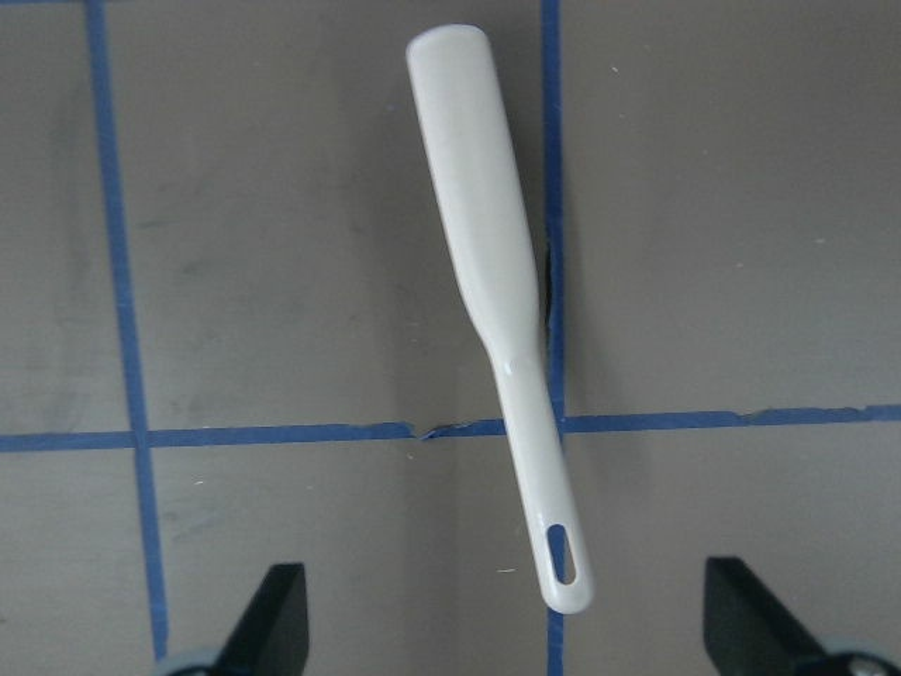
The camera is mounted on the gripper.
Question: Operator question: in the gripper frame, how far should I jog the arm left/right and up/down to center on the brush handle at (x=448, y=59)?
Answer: Left 0.6 inches, up 6.7 inches.

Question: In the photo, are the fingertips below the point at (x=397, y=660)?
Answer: No.

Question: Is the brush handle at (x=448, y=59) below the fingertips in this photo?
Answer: No.

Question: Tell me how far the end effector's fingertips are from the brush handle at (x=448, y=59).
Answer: 9.0 inches.

